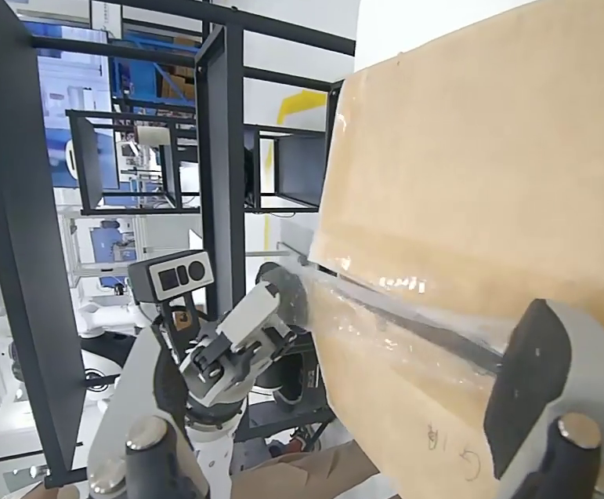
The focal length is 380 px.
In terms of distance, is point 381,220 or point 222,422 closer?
point 381,220

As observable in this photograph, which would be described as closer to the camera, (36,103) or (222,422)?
(222,422)

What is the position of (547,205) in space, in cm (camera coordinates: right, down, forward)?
(8.2, -1.4, 11.8)

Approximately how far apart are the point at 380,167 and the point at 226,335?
0.152 metres

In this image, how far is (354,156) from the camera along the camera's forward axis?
239 millimetres

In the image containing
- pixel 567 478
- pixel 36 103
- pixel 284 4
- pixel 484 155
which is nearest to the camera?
pixel 567 478

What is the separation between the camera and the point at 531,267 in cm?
12.0

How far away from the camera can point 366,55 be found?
520mm

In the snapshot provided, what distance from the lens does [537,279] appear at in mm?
117

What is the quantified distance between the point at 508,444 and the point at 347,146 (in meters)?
0.204

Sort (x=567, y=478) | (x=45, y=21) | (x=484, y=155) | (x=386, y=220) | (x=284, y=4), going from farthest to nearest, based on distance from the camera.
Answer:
(x=45, y=21), (x=284, y=4), (x=386, y=220), (x=484, y=155), (x=567, y=478)

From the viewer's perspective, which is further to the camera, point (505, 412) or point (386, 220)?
point (386, 220)

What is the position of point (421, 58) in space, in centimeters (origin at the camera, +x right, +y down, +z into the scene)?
(5.6, -8.9, 18.0)

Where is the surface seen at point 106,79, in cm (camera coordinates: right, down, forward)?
(-131.6, -112.8, 292.1)

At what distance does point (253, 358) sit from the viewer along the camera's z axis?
0.312 m

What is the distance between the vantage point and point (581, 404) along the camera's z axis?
62 millimetres

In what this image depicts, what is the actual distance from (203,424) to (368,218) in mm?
242

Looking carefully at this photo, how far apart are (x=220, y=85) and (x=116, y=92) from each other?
264.2 centimetres

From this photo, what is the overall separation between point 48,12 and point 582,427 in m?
3.952

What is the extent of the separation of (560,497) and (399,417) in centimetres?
15.0

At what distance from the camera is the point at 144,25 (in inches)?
119.69

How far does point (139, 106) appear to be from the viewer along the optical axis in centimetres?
288.6

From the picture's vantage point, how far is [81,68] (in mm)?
2885
